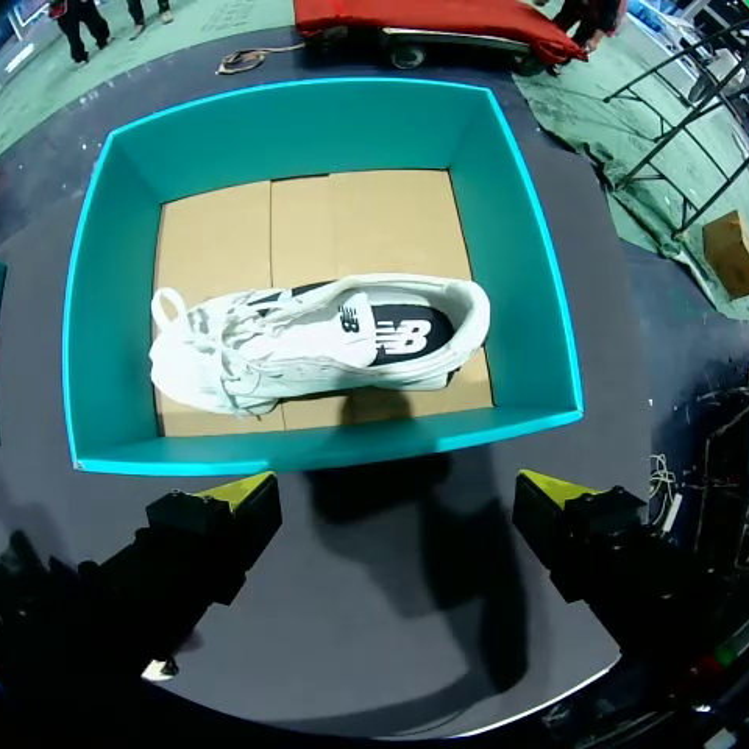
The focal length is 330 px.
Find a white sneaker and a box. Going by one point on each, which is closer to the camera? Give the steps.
White sneaker: at (239, 351), depth ~ 22.3 cm
Box: at (353, 131), depth ~ 27.0 cm
Compare the depths: 22.3 < 27.0
Answer: white sneaker
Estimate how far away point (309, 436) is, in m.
0.250
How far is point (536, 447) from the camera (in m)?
0.342
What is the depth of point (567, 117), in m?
1.441
